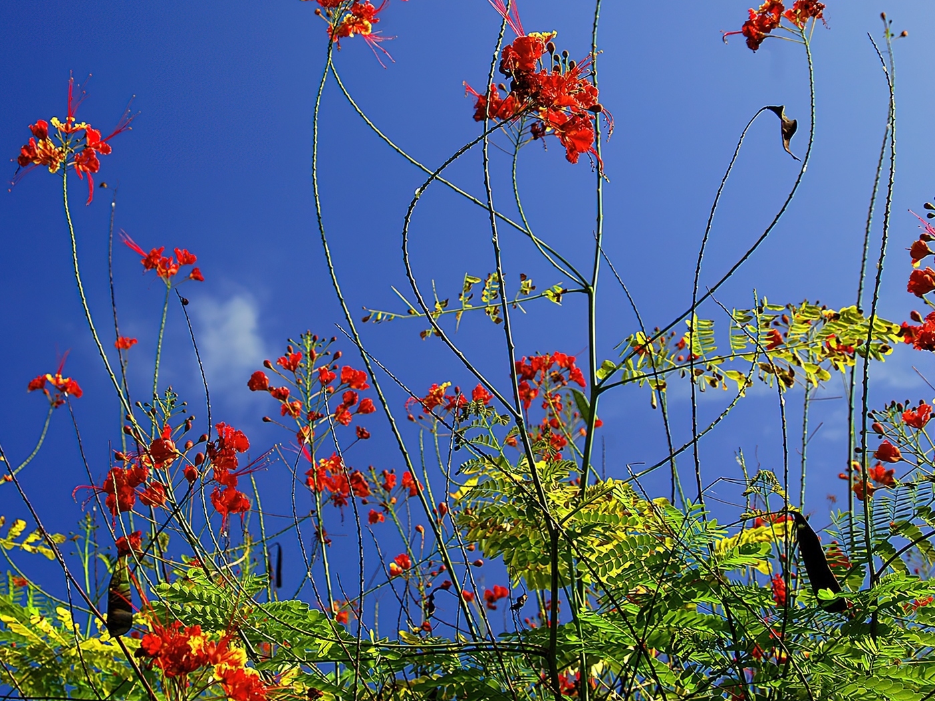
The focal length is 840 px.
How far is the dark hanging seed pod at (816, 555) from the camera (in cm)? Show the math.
Edges: (795, 511), (836, 612)
Real size ≈ 24.7 cm
Size in the image = √((836 - 795)² + (612 - 511)²) = 109 px
Depth = focal length × real size / size in the image = 840 × 24.7 / 109 = 190.3 cm
